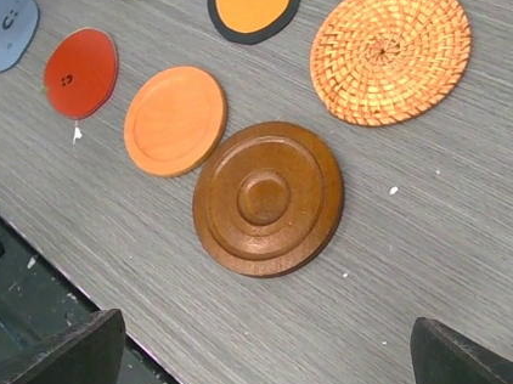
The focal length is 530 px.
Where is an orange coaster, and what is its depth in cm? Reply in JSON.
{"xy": [174, 122], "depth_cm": 40.5}
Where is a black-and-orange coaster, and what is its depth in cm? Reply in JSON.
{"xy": [253, 0], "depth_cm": 40.2}
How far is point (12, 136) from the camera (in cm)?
48.0
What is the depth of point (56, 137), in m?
0.458
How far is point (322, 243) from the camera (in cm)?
34.0
